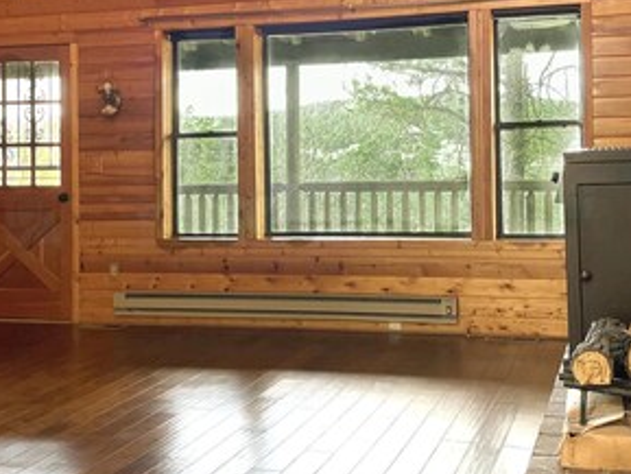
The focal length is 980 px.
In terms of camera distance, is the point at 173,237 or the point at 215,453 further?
the point at 173,237

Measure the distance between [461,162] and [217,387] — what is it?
2.70 meters

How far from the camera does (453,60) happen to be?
7211 millimetres

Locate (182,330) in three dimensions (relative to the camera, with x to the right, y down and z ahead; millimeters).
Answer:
(-972, 676, 7161)

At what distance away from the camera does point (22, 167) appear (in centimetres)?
761

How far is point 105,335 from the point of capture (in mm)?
7026

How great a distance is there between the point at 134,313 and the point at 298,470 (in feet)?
11.8

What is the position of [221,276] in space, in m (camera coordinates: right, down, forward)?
(-0.69, 0.28, 7.20)

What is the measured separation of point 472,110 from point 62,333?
132 inches

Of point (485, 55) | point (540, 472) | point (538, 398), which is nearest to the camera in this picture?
point (540, 472)

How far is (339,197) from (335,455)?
356 centimetres

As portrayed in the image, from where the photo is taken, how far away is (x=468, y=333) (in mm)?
6724

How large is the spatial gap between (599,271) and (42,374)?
345 centimetres

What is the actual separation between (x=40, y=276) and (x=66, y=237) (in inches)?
15.1

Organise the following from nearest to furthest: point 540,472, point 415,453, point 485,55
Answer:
point 540,472, point 415,453, point 485,55

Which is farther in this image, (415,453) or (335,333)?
(335,333)

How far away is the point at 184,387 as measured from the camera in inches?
213

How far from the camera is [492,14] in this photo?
21.5ft

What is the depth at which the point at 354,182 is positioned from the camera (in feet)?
24.6

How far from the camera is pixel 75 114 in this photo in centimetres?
742

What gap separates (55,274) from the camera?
7566mm

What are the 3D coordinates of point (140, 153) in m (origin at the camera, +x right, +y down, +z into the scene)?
(-1.32, -0.63, 7.29)

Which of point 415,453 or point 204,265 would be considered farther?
point 204,265
